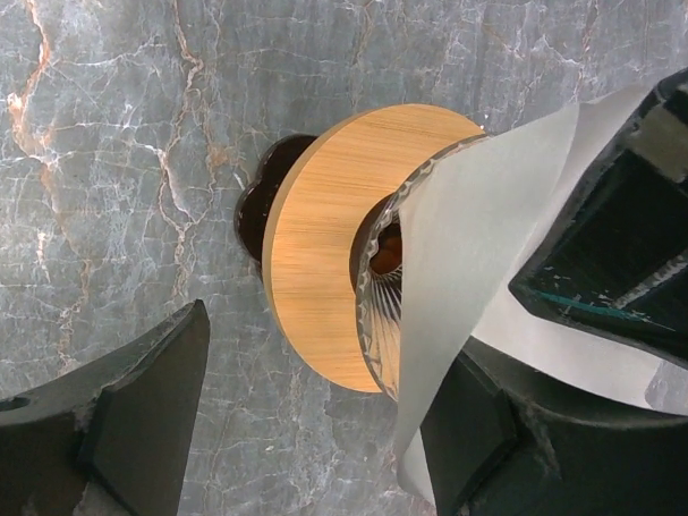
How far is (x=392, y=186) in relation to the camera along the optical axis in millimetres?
191

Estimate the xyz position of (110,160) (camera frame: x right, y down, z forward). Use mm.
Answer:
(-112, -47, 228)

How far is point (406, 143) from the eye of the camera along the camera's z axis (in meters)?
0.19

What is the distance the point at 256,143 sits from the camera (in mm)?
259

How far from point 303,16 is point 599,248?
0.20 metres

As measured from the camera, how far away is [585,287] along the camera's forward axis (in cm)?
13.0

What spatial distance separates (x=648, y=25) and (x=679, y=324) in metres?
0.35

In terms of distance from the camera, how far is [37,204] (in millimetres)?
218

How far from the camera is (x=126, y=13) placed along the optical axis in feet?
0.71

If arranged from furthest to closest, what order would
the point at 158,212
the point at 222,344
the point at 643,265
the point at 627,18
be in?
the point at 627,18
the point at 222,344
the point at 158,212
the point at 643,265

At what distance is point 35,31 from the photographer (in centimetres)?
20.3

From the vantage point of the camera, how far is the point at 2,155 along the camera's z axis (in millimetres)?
208

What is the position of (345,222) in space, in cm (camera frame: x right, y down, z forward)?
(0.0, -1.3, 18.5)

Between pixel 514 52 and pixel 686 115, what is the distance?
0.29m

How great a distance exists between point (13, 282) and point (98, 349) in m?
0.05

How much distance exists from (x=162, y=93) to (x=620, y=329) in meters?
0.21

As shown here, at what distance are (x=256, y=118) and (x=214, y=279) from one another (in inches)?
3.52

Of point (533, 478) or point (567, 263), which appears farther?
point (567, 263)

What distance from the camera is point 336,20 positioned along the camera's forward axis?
0.26m

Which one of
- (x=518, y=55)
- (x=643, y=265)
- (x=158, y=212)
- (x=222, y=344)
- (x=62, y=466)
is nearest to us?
(x=62, y=466)

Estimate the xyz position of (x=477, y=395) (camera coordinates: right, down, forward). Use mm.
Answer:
(23, 24, 87)

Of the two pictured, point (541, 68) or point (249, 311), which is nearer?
point (249, 311)

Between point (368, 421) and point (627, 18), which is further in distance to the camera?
point (627, 18)
